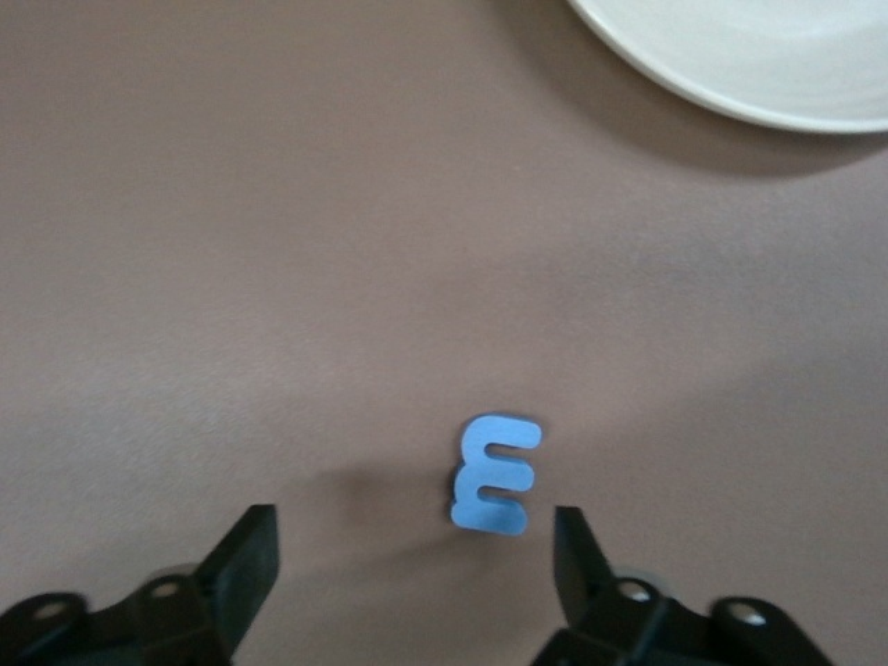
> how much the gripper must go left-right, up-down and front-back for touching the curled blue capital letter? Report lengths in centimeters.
You'd move 2.1 cm right, 0.7 cm up and 0.7 cm forward.
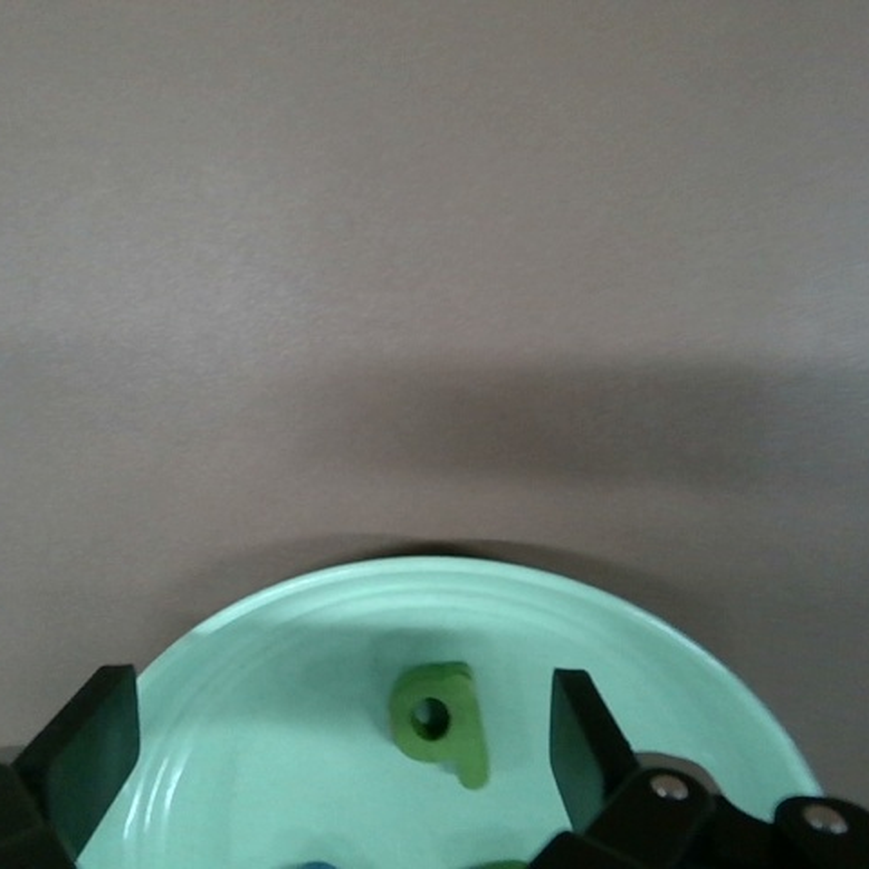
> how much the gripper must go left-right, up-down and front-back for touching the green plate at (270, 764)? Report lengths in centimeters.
You'd move 2.3 cm left, 3.1 cm down and 2.9 cm forward.
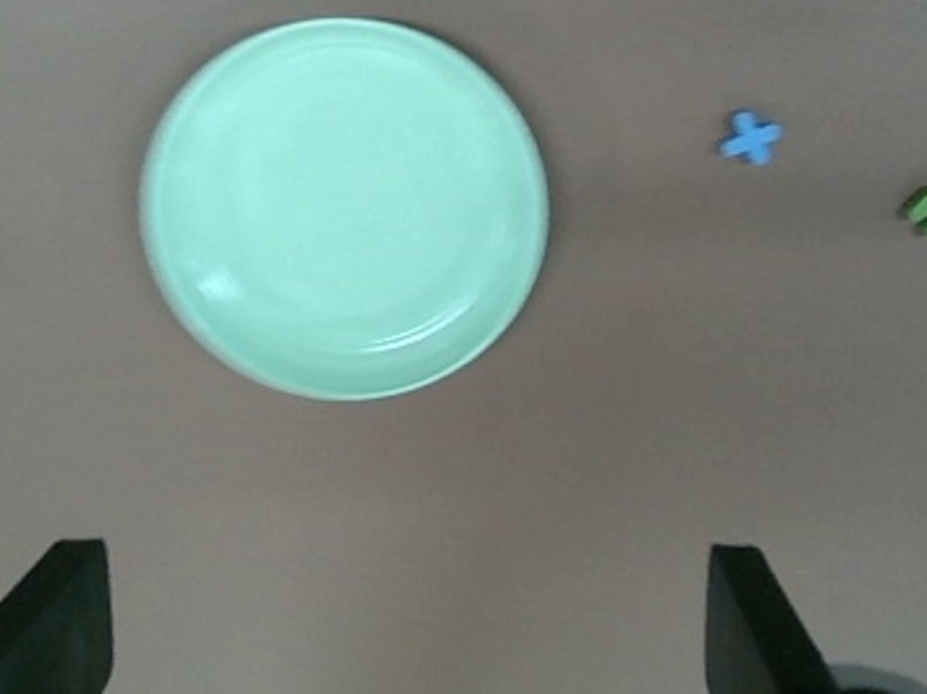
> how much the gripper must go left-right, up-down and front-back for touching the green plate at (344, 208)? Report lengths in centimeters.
You'd move 5.7 cm left, 3.5 cm up and 37.2 cm forward.
